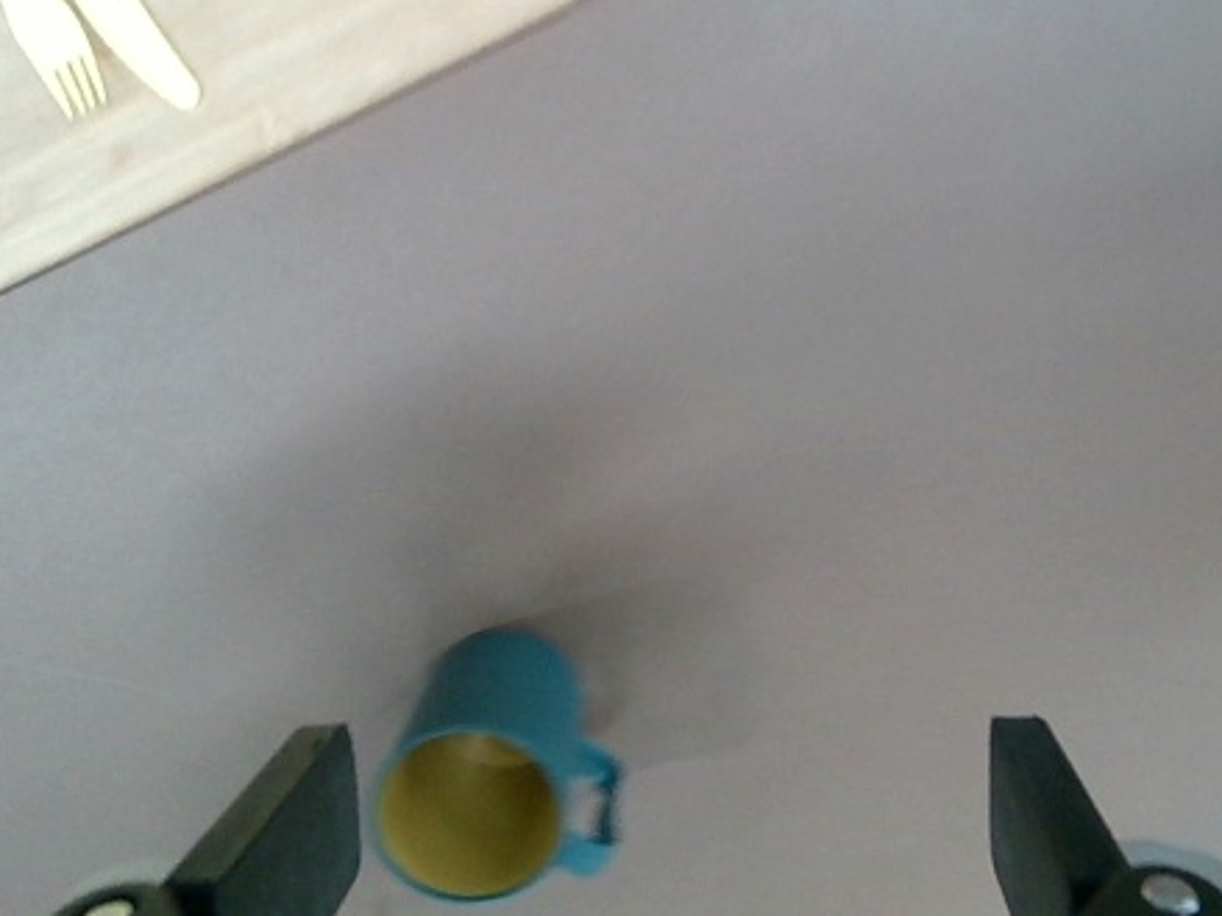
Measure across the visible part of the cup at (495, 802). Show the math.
True size ≈ 11.7 cm
Edges: (495, 630), (495, 897)
Apparent size = 897 - 630 = 267 px
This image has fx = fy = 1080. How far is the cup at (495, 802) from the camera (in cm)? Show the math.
Depth = focal length * true size / apparent size = 1080 * 11.7 / 267 = 47.3 cm
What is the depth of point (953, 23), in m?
0.487
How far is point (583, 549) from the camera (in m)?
0.527
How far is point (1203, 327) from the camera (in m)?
0.519
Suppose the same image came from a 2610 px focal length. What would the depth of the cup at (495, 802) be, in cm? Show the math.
Depth = focal length * true size / apparent size = 2610 * 11.7 / 267 = 114.4 cm
